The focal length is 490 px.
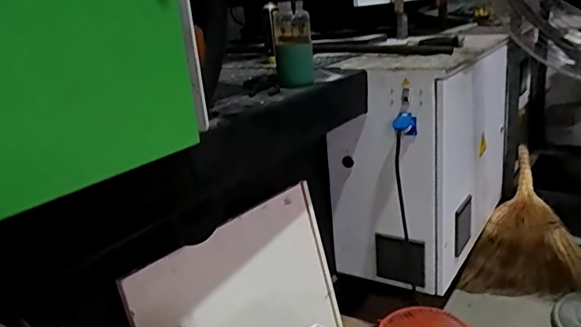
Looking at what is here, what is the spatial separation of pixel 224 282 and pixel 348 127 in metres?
0.56

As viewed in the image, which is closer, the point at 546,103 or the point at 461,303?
the point at 461,303

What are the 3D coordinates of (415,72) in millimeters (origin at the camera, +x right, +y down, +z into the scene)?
(312, -228, 1228)

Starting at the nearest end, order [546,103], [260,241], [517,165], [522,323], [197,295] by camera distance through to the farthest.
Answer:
1. [197,295]
2. [260,241]
3. [522,323]
4. [517,165]
5. [546,103]

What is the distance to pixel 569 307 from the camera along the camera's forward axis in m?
1.51

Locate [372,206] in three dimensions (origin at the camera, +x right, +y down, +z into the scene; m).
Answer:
(0.237, 0.126, 1.423)

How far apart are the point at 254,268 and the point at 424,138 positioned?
545 mm

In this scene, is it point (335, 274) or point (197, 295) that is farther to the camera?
point (335, 274)

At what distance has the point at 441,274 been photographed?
1.38m

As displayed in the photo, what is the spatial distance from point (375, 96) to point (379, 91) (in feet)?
0.06

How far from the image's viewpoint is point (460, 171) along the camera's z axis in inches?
54.85

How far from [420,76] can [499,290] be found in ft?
2.85

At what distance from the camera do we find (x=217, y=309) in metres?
1.03

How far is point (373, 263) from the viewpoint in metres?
1.49

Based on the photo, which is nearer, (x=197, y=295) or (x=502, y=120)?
(x=197, y=295)

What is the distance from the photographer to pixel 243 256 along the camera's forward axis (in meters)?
1.07

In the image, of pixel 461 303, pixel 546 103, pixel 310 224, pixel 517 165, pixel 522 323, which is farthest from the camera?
pixel 546 103

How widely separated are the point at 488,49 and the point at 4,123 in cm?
146.0

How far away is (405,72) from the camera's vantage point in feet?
4.04

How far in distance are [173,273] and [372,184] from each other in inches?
26.45

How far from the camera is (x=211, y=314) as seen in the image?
102.3cm

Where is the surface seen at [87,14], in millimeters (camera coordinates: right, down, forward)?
(-205, -151, 496)

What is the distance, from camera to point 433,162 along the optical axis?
50.11 inches
